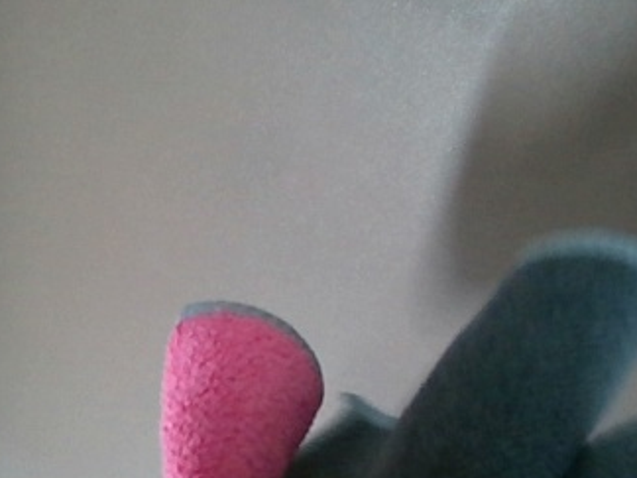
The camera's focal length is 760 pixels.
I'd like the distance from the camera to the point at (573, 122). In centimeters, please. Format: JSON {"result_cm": 27.0}
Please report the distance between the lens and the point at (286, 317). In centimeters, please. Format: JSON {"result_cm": 36.3}
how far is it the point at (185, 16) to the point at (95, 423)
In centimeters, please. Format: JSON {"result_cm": 27.4}
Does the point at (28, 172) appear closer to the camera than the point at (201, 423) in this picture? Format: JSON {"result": false}
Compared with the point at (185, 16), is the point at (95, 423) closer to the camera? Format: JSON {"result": false}
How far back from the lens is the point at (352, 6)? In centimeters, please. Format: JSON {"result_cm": 28.7}
